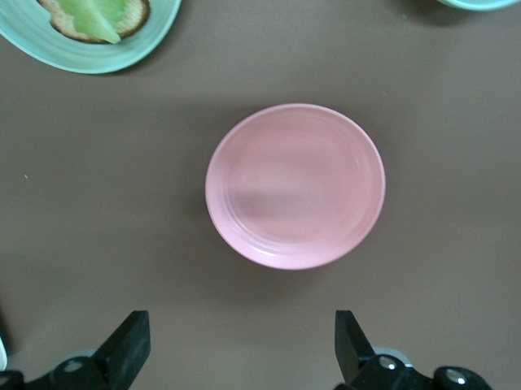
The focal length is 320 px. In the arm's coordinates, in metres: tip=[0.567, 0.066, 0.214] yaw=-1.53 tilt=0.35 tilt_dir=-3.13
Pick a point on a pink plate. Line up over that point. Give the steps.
Pink plate: at (295, 178)
Going straight down, the gripper lands at: (255, 172)
Gap right in the picture: about 0.047 m
Gap up in the picture: about -0.008 m
Picture right, in the arm's axes = (cos(yaw), sin(yaw)) = (cos(-1.53), sin(-1.53)) = (0.041, -0.999)
Picture up, in the arm's axes = (-sin(yaw), cos(yaw)) = (0.999, 0.041)
Move = gap right * picture right + gap up * picture up = 0.047 * (0.041, -0.999) + (-0.008) * (0.999, 0.041) = (-0.006, -0.047) m
Target = tip + move = (0.567, 0.066) + (-0.006, -0.047) = (0.561, 0.019) m
Length of the move = sqrt((-0.006)^2 + (-0.047)^2) = 0.047 m
Lined up before the move (within 0.02 m)? 0.047 >= 0.02, so no
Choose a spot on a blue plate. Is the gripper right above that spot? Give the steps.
Blue plate: at (24, 19)
Going straight down, the gripper lands at: (255, 172)
Gap right in the picture: about -0.209 m
Gap up in the picture: about 0.157 m
Picture right, in the arm's axes = (cos(yaw), sin(yaw)) = (cos(-1.53), sin(-1.53)) = (0.041, -0.999)
Picture up, in the arm's axes = (-sin(yaw), cos(yaw)) = (0.999, 0.041)
Move = gap right * picture right + gap up * picture up = -0.209 * (0.041, -0.999) + 0.157 * (0.999, 0.041) = (0.148, 0.215) m
Target = tip + move = (0.567, 0.066) + (0.148, 0.215) = (0.715, 0.281) m
Length of the move = sqrt(0.148^2 + 0.215^2) = 0.261 m
Lined up (within 0.02 m)? 0.261 >= 0.02, so no
